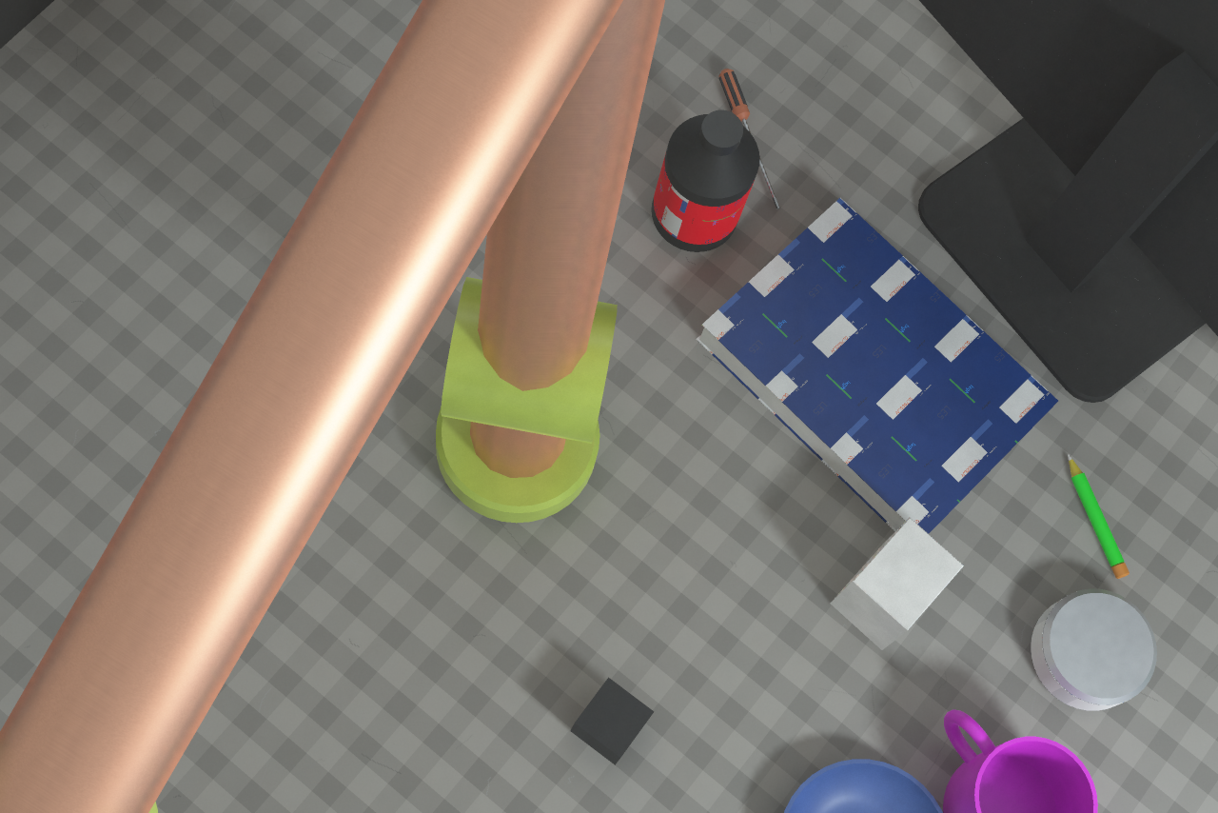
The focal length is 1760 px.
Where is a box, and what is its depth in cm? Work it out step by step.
Position in the image: (896, 584)
Endpoints: (858, 628), (936, 541)
Apparent size = sqrt((936 - 858)^2 + (628 - 541)^2) = 117 px
Physical size: about 8.8 cm
Distance from the camera = focal length * physical size / apparent size = 1760 * 8.8 / 117 = 132.4 cm
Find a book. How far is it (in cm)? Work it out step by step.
Position in the image: (875, 369)
Endpoints: (768, 264), (985, 475)
Apparent size = sqrt((985 - 768)^2 + (475 - 264)^2) = 303 px
Physical size: about 22.7 cm
Distance from the camera = focal length * physical size / apparent size = 1760 * 22.7 / 303 = 131.9 cm
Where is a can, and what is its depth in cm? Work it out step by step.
Position in the image: (1093, 649)
Endpoints: (1041, 681), (1145, 619)
Apparent size = sqrt((1145 - 1041)^2 + (681 - 619)^2) = 121 px
Physical size: about 8.9 cm
Distance from the camera = focal length * physical size / apparent size = 1760 * 8.9 / 121 = 129.5 cm
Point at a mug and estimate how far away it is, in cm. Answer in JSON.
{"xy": [1014, 775], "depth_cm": 126.4}
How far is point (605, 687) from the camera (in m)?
1.221
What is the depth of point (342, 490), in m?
1.288
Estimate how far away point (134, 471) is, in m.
1.278
